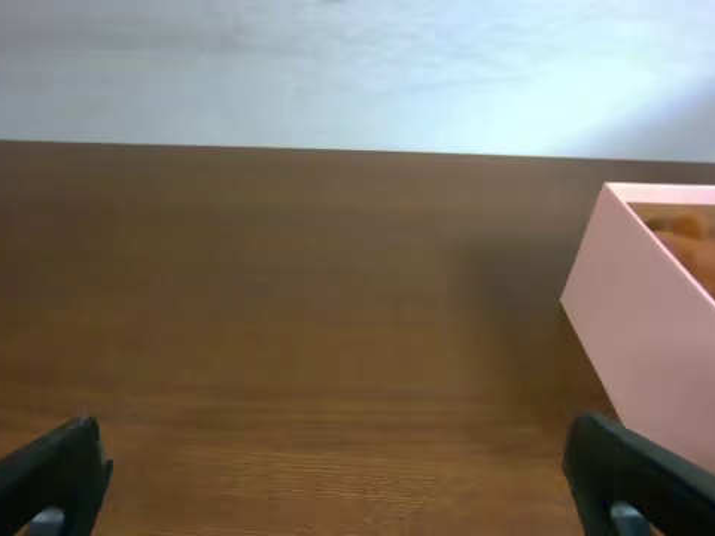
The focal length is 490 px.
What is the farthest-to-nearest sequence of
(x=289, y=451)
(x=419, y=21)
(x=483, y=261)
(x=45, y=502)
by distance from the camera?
(x=419, y=21) > (x=483, y=261) > (x=289, y=451) > (x=45, y=502)

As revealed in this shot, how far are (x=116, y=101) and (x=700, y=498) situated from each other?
66.9 cm

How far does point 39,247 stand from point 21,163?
8.59 inches

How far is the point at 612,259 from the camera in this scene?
312mm

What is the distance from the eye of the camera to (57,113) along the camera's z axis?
0.598 m

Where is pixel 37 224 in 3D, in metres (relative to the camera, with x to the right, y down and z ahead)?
(-0.311, -0.043, 0.457)

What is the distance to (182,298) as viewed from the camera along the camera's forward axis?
1.228ft

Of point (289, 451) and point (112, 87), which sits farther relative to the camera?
point (112, 87)

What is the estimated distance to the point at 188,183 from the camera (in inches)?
20.92

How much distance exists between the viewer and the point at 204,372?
1.027ft

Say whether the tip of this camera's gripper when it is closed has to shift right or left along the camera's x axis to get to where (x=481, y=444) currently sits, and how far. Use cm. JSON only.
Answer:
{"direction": "right", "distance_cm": 7.5}

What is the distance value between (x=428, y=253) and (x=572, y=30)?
319 mm

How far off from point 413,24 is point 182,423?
0.468 m

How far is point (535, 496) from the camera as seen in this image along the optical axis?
25.2 centimetres

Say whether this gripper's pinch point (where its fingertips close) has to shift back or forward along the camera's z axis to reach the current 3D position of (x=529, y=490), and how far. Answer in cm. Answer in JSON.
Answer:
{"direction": "forward", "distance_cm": 16.0}

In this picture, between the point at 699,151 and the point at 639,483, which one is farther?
the point at 699,151

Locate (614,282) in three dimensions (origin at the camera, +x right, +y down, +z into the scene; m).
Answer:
(0.162, 0.009, 0.309)

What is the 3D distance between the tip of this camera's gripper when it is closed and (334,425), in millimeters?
198

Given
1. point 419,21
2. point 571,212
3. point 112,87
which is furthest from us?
point 112,87

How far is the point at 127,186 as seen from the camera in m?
0.525

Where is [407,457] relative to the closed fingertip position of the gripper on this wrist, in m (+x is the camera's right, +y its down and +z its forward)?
(0.031, 0.071, 0.173)

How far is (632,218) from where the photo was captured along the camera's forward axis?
294 millimetres

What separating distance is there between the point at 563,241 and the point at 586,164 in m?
0.199

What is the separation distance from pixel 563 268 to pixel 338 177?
0.259 m

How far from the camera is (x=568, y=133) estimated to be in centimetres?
59.7

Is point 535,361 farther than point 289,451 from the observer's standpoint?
Yes

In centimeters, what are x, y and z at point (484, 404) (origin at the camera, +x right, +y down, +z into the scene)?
(7.8, 8.4, 29.9)
